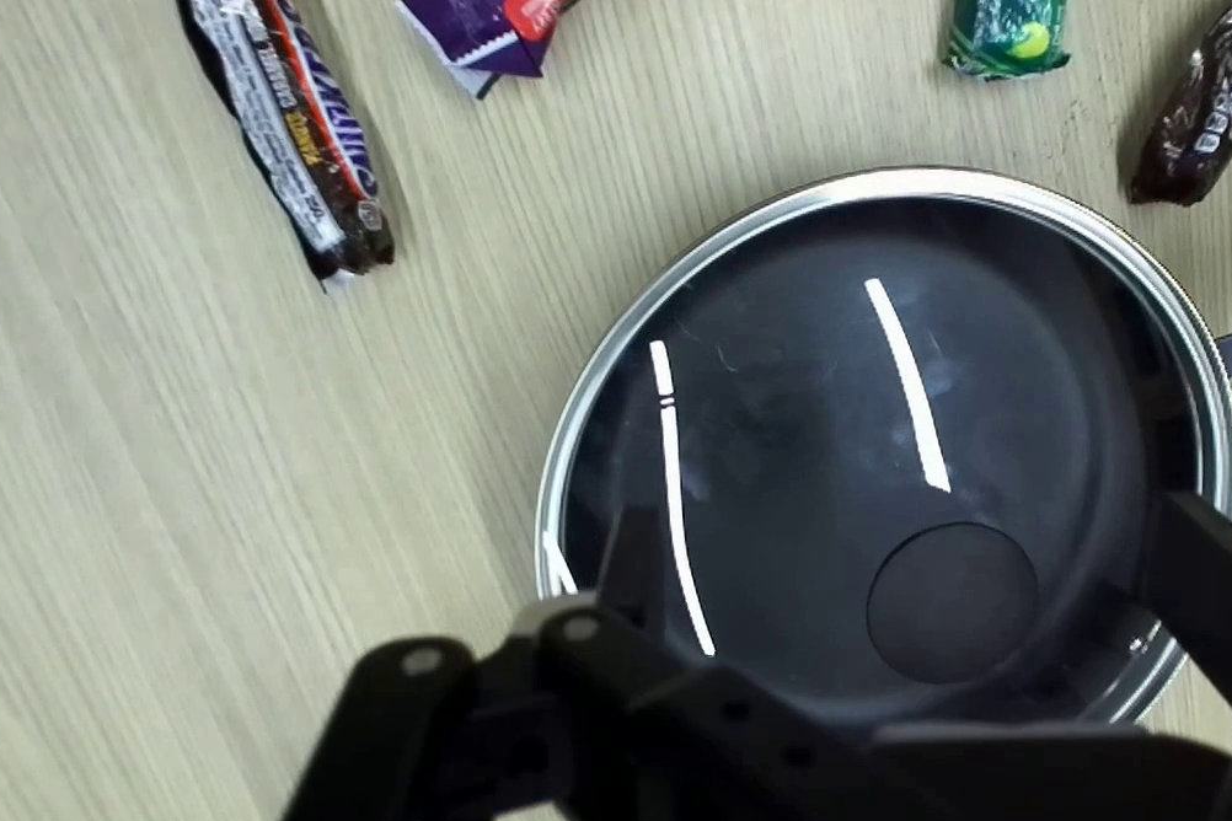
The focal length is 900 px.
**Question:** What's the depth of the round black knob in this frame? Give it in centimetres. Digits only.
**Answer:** 29.3

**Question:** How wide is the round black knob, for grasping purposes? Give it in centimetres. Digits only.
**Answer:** 5.8

